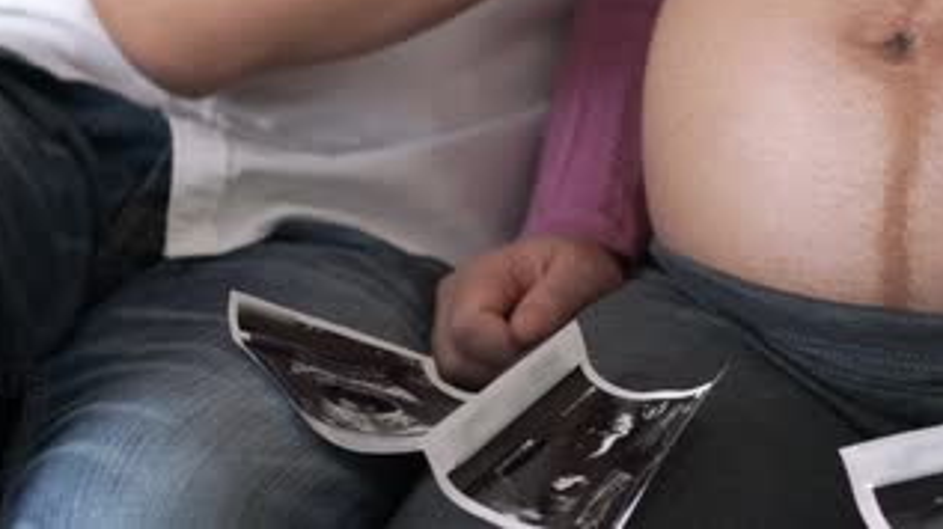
Query: If I'm looking through this camera, how far away is the ultrasound photo at (343,378) in mm?
Result: The estimated depth of the ultrasound photo at (343,378) from the camera is 1157 millimeters.
Query: Checking: how far is the ultrasound photo at (343,378) from point (757,43) in mm?
Result: The straight-line distance between the ultrasound photo at (343,378) and point (757,43) is 219 millimeters.
Query: how far away is point (763,251) from the camera in this shot
Give it in mm.
Result: Looking through the camera, point (763,251) is about 1170 millimeters away.
Query: Give me the direct distance from point (507,150) to point (179,22). Give it in mm.
Result: The distance from point (507,150) to point (179,22) is 198 millimeters.
Query: Find the depth of point (179,22). Give it in mm.
Result: The range from the camera to point (179,22) is 1228 millimeters.
Query: Find out if point (757,43) is farther than 600 millimeters from the camera
Result: Yes.
Query: Tell me the distance from the camera to point (507,150). Give it in mm.
Result: The depth of point (507,150) is 1361 millimeters.
